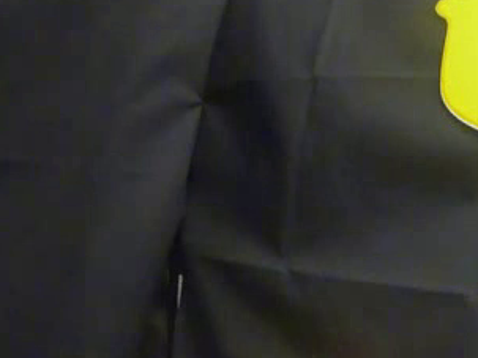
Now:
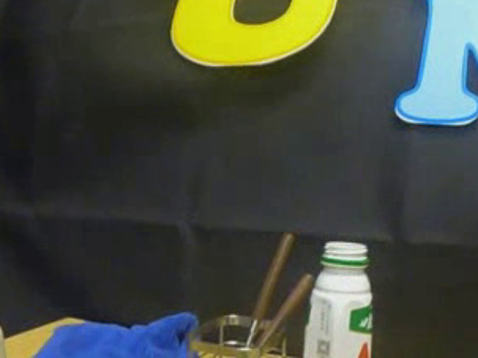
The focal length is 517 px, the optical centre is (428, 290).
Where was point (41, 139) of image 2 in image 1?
[293, 193]
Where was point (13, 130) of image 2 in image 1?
[252, 179]
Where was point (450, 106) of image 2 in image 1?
out of view
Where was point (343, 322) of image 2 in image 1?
out of view
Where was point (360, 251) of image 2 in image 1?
out of view
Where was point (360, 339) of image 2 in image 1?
out of view
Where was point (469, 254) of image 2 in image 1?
out of view
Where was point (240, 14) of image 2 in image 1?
out of view
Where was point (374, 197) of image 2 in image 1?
out of view
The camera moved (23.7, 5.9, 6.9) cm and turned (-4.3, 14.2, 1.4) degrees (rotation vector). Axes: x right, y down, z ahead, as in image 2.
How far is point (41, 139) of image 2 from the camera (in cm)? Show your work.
In image 1: (293, 193)
Lens distortion: too large to triangulate
Depth by eye: about 66.9 cm
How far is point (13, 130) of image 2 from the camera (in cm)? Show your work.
In image 1: (252, 179)
Lens distortion: too large to triangulate
Depth by eye: about 66.5 cm
